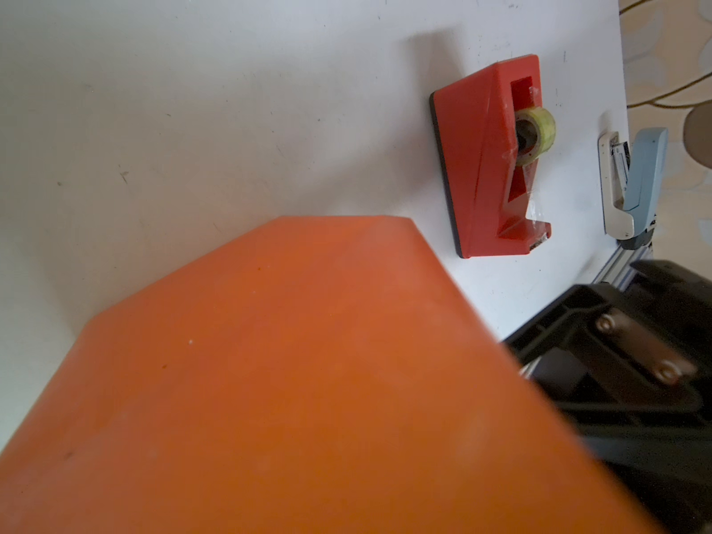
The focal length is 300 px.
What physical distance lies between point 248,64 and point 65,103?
0.333ft

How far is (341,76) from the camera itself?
0.23m

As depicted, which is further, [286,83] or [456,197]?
[456,197]

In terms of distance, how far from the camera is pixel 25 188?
13.9cm

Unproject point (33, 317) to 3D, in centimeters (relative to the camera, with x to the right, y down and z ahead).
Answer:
(-16.8, 2.4, 14.5)

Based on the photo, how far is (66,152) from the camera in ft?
0.48

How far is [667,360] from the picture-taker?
0.09 meters

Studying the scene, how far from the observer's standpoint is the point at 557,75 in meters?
0.39

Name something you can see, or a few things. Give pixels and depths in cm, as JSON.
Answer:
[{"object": "stapler", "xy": [633, 185], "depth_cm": 46.0}, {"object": "tape dispenser", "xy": [492, 157], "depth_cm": 25.1}]

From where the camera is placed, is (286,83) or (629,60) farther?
(629,60)

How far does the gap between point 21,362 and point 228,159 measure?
0.494ft

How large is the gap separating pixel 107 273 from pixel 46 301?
0.03 m

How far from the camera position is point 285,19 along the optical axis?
200mm

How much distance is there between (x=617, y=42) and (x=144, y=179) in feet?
2.14

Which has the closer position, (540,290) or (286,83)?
(286,83)

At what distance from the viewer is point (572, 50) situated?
40.2cm

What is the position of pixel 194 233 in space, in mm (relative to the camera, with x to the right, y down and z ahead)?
(-102, -19, 182)

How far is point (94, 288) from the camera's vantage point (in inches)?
6.20
